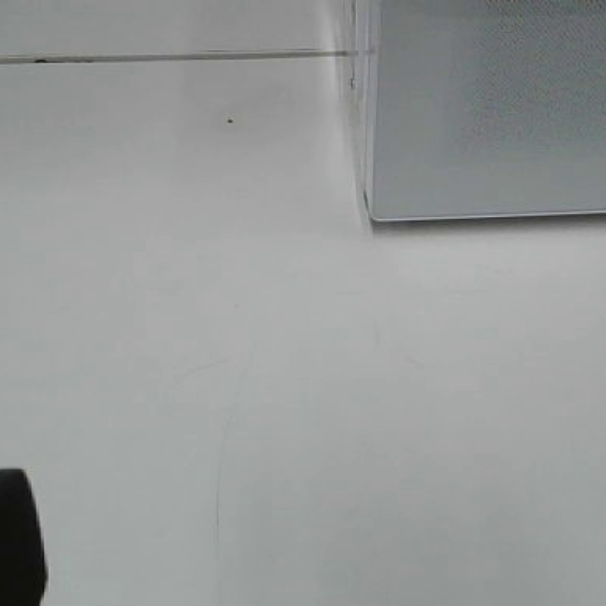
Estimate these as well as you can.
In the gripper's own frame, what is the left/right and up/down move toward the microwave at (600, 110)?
15.8 cm right, then 3.7 cm up
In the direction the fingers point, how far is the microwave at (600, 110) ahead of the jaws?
about 38.2 cm
